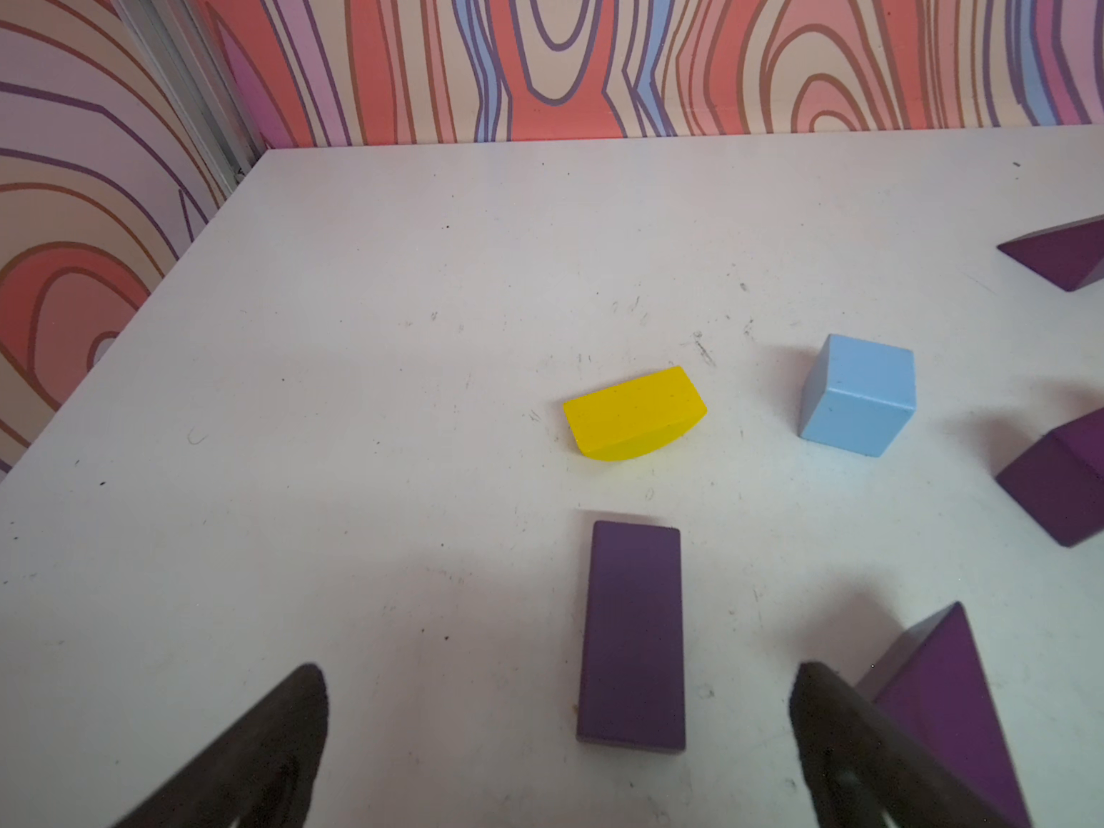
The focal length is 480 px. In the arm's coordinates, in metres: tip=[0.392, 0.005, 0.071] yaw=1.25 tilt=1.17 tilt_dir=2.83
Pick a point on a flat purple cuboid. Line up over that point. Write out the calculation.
Flat purple cuboid: pixel (633, 631)
Where the gripper would land: (564, 745)
Gap right in the picture: about 0.021 m
Gap up in the picture: about 0.025 m
Picture right, in the arm's axes = (cos(yaw), sin(yaw)) = (cos(1.25), sin(1.25)) = (0.315, 0.949)
Picture up, in the arm's axes = (-sin(yaw), cos(yaw)) = (-0.949, 0.315)
Move = gap right * picture right + gap up * picture up = 0.021 * (0.315, 0.949) + 0.025 * (-0.949, 0.315) = (-0.017, 0.028) m
New position = tip + move = (0.392, 0.005) + (-0.017, 0.028) = (0.375, 0.033) m
Length of the move = sqrt((-0.017)^2 + 0.028^2) = 0.033 m
Lined up before moving (within 0.02 m)? 0.033 >= 0.02, so no
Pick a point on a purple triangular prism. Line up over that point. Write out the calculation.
Purple triangular prism: pixel (945, 706)
Where the gripper would land: (564, 745)
Gap right in the picture: about 0.093 m
Gap up in the picture: about 0.001 m
Picture right, in the arm's axes = (cos(yaw), sin(yaw)) = (cos(1.25), sin(1.25)) = (0.315, 0.949)
Picture up, in the arm's axes = (-sin(yaw), cos(yaw)) = (-0.949, 0.315)
Move = gap right * picture right + gap up * picture up = 0.093 * (0.315, 0.949) + 0.001 * (-0.949, 0.315) = (0.028, 0.089) m
New position = tip + move = (0.392, 0.005) + (0.028, 0.089) = (0.420, 0.094) m
Length of the move = sqrt(0.028^2 + 0.089^2) = 0.093 m
Lined up before moving (within 0.02 m)? 0.093 >= 0.02, so no
